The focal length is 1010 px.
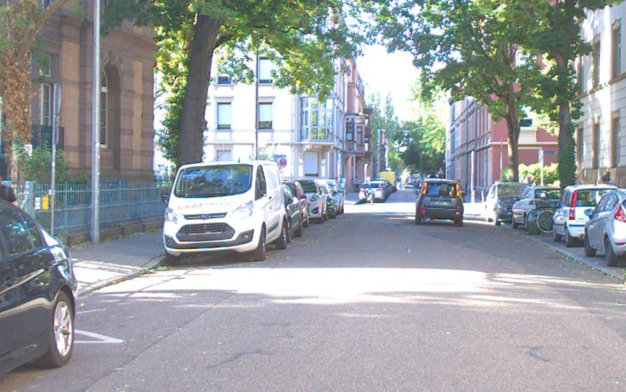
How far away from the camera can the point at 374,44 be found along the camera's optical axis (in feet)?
170

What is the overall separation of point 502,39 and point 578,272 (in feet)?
82.1

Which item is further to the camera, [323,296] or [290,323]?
[323,296]

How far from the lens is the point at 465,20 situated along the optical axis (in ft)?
138

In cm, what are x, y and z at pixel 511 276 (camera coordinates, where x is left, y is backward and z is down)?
(-321, -1636, 124)

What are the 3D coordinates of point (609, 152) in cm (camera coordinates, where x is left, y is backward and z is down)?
(-1132, -3826, -158)

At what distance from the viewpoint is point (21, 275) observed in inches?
296

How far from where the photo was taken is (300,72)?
5185 cm

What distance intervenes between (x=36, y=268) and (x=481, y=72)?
37.9 m

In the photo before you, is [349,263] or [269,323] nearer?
[269,323]

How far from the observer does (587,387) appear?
761cm

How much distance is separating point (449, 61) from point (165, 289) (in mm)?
34674

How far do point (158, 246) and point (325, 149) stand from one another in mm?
53821

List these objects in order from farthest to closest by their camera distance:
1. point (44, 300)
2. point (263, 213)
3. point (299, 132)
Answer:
point (299, 132), point (263, 213), point (44, 300)

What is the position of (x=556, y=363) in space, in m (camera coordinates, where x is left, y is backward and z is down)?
(-2.05, -8.50, 1.34)

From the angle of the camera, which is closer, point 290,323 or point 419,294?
point 290,323

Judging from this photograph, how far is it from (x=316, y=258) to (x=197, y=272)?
10.4ft

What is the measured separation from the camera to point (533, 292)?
13.9m

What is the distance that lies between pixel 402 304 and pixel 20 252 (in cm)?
556

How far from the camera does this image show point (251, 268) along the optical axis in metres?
18.1

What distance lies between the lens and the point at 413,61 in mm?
47418

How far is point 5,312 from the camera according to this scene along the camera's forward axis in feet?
23.7

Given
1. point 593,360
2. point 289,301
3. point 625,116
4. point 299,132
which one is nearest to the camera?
point 593,360
